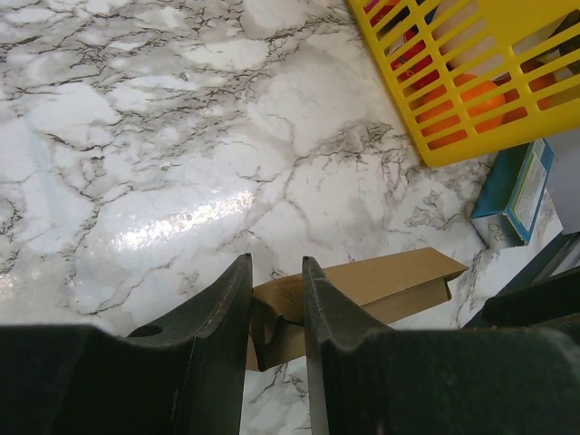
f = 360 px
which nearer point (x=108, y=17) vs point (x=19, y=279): point (x=19, y=279)
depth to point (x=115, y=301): 18.8 centimeters
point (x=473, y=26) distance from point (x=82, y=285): 32.7 centimeters
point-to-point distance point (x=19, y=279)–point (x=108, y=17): 16.7 centimeters
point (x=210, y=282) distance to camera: 21.9 centimeters
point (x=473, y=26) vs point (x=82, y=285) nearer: point (x=82, y=285)
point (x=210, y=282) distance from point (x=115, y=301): 5.4 centimeters
